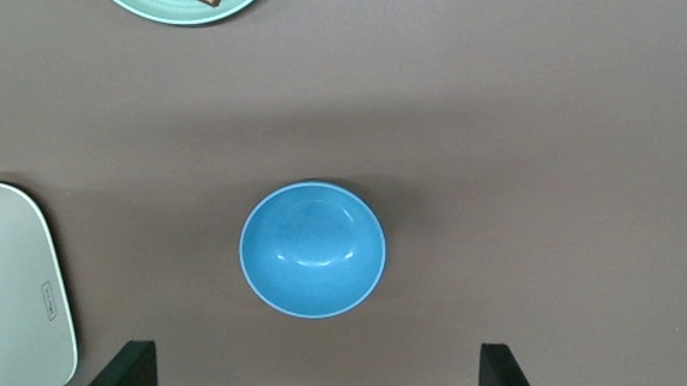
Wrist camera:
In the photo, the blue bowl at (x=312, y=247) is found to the left of the gripper.
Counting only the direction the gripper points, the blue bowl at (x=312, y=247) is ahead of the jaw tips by 15 inches.
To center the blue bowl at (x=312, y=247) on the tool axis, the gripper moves 1 inch left and 3 inches down.
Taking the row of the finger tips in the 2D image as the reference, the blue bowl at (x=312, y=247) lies above it.
